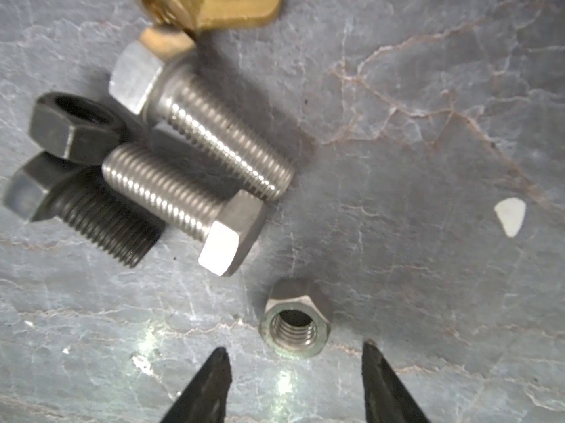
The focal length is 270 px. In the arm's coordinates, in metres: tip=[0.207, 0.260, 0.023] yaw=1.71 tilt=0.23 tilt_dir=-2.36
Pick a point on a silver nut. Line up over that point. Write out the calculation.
Silver nut: pixel (294, 319)
Spot straight below the gripper: (303, 356)
Gap right in the picture: about -0.004 m
Gap up in the picture: about 0.009 m
Picture right, in the arm's axes = (cos(yaw), sin(yaw)) = (cos(1.71), sin(1.71)) = (-0.139, 0.990)
Picture up, in the arm's axes = (-sin(yaw), cos(yaw)) = (-0.990, -0.139)
Move = gap right * picture right + gap up * picture up = -0.004 * (-0.139, 0.990) + 0.009 * (-0.990, -0.139) = (-0.008, -0.005) m
Goal = tip + move = (0.207, 0.260) + (-0.008, -0.005) = (0.199, 0.255) m
Length of the move = sqrt((-0.008)^2 + (-0.005)^2) = 0.009 m
Lined up before moving (within 0.02 m)? 0.009 < 0.02, so yes
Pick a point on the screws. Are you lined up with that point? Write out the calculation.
Screws: pixel (168, 193)
Spot straight below the gripper: (303, 356)
Gap right in the picture: about -0.041 m
Gap up in the picture: about 0.057 m
Picture right, in the arm's axes = (cos(yaw), sin(yaw)) = (cos(1.71), sin(1.71)) = (-0.139, 0.990)
Picture up, in the arm's axes = (-sin(yaw), cos(yaw)) = (-0.990, -0.139)
Move = gap right * picture right + gap up * picture up = -0.041 * (-0.139, 0.990) + 0.057 * (-0.990, -0.139) = (-0.051, -0.049) m
Goal = tip + move = (0.207, 0.260) + (-0.051, -0.049) = (0.156, 0.211) m
Length of the move = sqrt((-0.051)^2 + (-0.049)^2) = 0.071 m
Lined up (within 0.02 m)? 0.071 >= 0.02, so no
